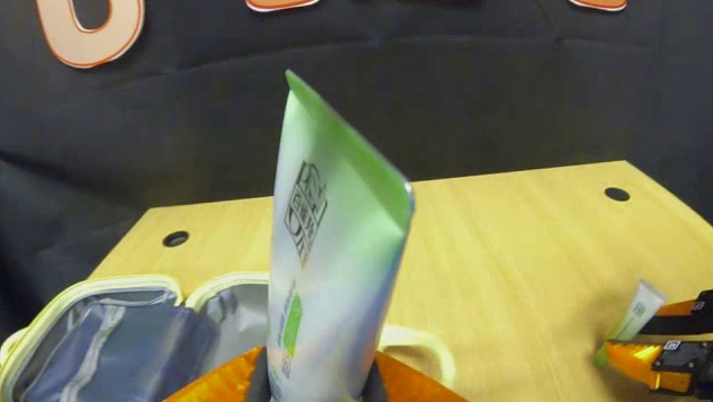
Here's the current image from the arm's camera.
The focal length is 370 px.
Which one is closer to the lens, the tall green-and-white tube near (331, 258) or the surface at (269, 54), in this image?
The tall green-and-white tube near (331, 258) is closest.
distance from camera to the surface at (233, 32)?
Estimated at 48.0 cm.
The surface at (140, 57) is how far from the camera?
49.2 cm.
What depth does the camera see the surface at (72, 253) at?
Looks like 71.4 cm.
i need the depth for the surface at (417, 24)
Its depth is about 50.4 cm.
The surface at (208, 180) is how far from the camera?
It's roughly 65.4 cm from the lens.
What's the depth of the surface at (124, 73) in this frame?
Looks like 50.6 cm.
